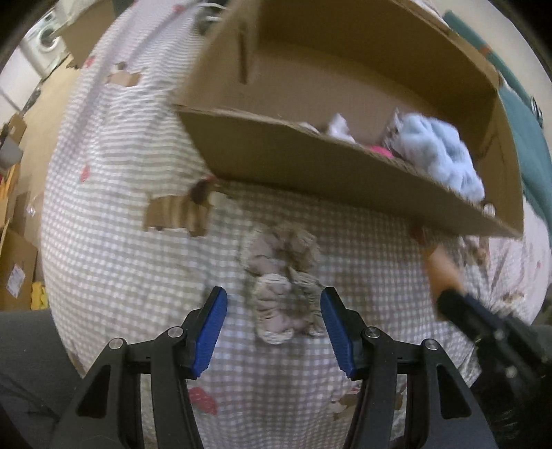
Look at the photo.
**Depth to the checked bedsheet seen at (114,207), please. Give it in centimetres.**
about 13.9 centimetres

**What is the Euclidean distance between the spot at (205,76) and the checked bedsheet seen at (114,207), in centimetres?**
about 13.1 centimetres

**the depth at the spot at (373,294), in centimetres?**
about 14.8 centimetres

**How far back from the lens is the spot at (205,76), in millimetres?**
about 70 millimetres

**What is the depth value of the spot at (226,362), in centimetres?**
about 11.2 centimetres

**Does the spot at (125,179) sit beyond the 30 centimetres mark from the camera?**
no

